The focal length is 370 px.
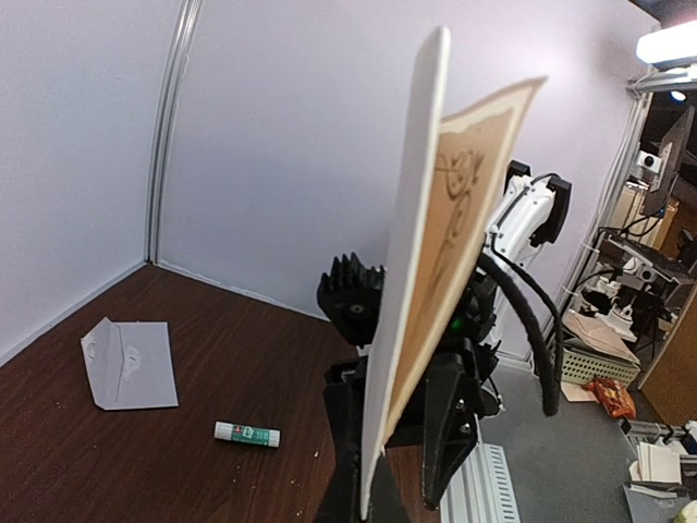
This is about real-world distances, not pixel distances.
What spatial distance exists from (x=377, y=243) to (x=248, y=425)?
461 millimetres

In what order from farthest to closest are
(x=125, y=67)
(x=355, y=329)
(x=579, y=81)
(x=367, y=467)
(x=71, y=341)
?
1. (x=579, y=81)
2. (x=125, y=67)
3. (x=71, y=341)
4. (x=355, y=329)
5. (x=367, y=467)

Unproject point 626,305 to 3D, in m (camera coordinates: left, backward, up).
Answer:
(-0.994, -1.107, -0.121)

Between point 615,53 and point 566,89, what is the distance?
0.166m

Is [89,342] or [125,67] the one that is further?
[125,67]

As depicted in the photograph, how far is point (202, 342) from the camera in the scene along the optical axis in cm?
61.7

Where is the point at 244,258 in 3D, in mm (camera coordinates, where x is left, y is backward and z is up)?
(269, -840, 33)

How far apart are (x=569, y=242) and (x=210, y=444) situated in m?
0.798

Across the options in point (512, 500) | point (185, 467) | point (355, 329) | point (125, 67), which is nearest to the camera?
point (355, 329)

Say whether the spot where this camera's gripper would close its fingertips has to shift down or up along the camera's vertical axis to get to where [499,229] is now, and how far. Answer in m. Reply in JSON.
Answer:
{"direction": "up", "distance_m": 0.103}

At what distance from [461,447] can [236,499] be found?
0.317 m

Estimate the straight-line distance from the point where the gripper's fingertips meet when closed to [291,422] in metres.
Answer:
0.466

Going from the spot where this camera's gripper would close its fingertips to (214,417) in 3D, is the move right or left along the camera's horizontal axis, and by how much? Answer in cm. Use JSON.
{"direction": "left", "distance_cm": 21.0}

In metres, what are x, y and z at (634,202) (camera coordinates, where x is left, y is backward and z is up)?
(-0.641, -0.677, 0.164)

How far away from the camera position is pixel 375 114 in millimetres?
695

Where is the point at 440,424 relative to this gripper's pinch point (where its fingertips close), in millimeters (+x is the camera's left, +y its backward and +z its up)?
(-42, -85, -26)

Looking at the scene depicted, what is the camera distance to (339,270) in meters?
0.189

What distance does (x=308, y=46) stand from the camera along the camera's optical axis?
656 millimetres

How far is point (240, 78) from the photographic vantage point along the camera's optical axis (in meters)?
0.694

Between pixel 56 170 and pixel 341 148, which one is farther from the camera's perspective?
pixel 341 148

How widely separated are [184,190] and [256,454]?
63.3 centimetres

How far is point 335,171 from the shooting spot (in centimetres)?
74.6

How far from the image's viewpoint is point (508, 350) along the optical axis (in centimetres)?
84.9

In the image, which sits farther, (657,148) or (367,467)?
(657,148)

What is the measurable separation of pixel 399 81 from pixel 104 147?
1.975 feet

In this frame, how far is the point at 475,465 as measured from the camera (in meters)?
0.508

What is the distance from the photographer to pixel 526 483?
1.596 ft
